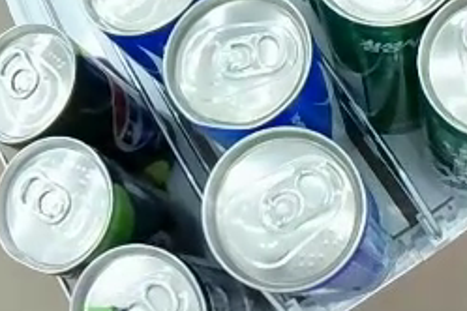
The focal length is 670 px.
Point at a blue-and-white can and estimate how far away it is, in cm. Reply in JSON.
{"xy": [291, 220], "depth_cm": 20.5}
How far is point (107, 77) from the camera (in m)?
0.28
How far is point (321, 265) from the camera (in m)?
0.20
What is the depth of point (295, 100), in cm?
21.9
